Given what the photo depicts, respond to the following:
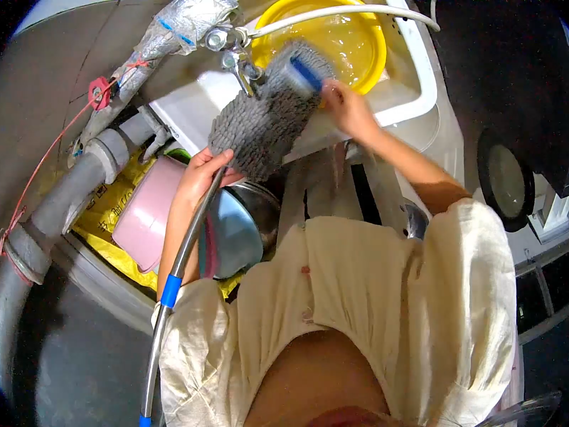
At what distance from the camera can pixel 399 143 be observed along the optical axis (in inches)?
12.37

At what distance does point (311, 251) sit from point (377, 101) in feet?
1.504

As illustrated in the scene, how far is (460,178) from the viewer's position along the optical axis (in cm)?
108.2

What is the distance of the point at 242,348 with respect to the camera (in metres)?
0.209

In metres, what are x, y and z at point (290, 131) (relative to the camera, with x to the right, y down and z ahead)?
(0.011, -0.159, 0.403)

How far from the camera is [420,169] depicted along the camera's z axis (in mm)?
298

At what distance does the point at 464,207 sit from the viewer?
19.4cm

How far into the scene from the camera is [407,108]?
349mm

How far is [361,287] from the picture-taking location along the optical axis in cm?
21.6

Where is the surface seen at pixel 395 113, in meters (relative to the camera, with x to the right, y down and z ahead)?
(0.217, -0.200, 0.360)

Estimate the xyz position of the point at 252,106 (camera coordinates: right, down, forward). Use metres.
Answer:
(-0.060, -0.198, 0.369)

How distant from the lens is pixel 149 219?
45.3cm

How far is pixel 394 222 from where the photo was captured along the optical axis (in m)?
0.508

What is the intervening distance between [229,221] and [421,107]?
559mm
